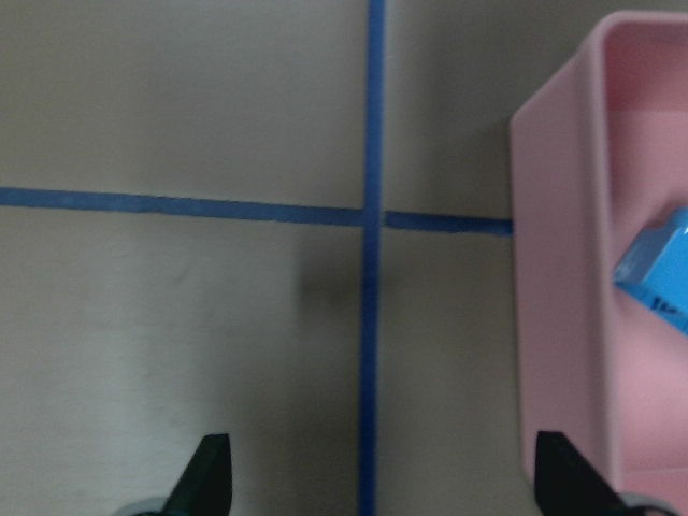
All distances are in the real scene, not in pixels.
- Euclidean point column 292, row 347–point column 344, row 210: 3.3 inches.
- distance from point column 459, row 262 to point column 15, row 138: 10.2 inches.
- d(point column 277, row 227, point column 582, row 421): 7.2 inches.
